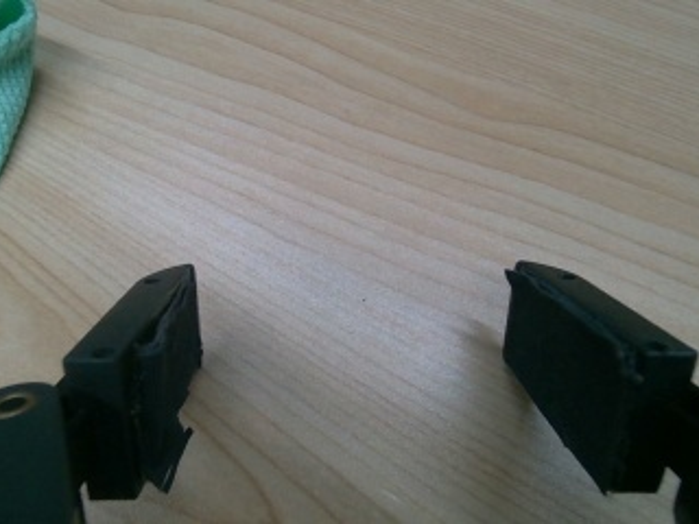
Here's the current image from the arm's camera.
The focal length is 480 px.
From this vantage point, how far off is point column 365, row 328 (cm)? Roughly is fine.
approximately 11 cm
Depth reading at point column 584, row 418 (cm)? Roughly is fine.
approximately 7 cm
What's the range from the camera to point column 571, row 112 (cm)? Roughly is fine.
approximately 15 cm
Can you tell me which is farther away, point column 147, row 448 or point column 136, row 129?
point column 136, row 129
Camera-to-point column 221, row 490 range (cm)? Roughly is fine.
approximately 9 cm
